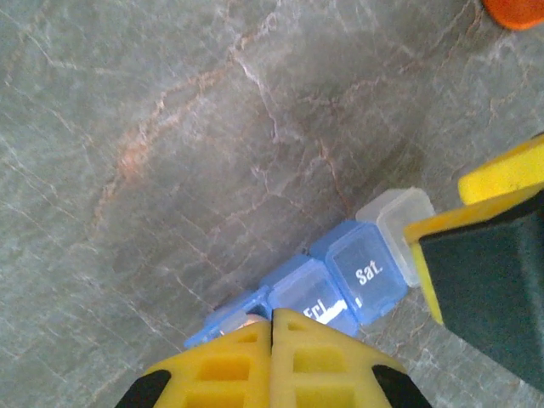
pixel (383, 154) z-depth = 17 cm.
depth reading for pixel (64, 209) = 13 cm.
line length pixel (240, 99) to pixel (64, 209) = 8 cm.
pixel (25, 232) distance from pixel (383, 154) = 16 cm.
